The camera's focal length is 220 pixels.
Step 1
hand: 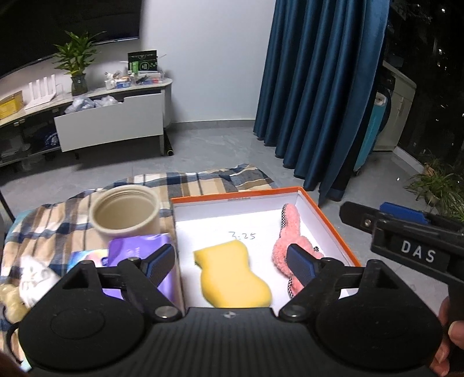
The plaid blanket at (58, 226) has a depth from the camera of 302 millimetres.
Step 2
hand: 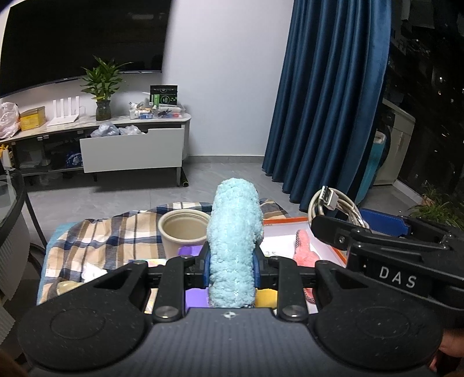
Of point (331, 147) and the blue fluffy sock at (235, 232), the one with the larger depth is point (331, 147).
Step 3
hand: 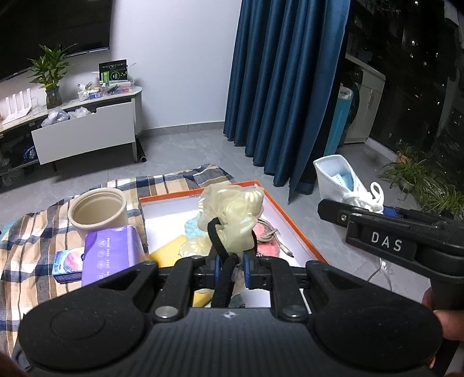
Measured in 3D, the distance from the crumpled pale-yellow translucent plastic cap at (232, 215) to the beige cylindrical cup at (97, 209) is 252 millimetres.
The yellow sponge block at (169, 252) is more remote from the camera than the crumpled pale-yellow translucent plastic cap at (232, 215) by 157 millimetres.
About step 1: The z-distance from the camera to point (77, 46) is 736 millimetres.
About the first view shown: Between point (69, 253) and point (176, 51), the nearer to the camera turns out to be point (69, 253).
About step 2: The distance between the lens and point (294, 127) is 1428 millimetres.
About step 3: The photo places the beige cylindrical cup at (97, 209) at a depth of 281 millimetres.
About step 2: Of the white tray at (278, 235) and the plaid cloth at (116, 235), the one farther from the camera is the white tray.
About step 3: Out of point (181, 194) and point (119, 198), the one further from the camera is point (181, 194).
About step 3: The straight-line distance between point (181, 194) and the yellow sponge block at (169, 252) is 129 millimetres.
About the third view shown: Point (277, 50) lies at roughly 956 millimetres from the camera.
